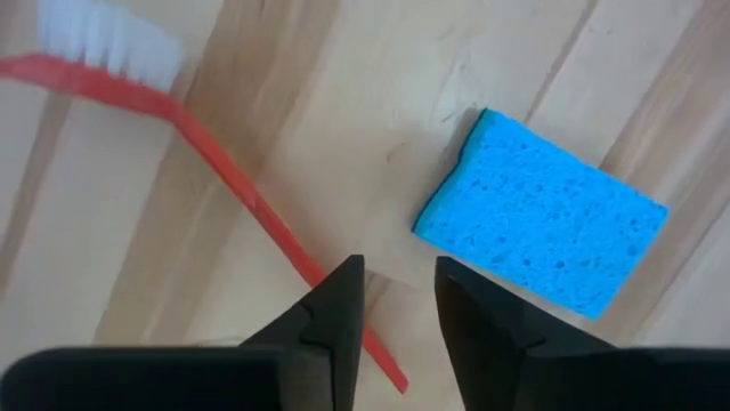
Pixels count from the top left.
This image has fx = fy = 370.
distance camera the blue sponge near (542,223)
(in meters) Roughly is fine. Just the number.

0.17

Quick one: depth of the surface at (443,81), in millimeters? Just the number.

160

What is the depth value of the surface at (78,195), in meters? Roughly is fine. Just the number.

0.15

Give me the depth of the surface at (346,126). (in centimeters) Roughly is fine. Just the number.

16

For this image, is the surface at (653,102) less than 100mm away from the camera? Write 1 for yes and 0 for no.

0

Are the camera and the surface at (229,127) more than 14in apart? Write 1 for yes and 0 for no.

0

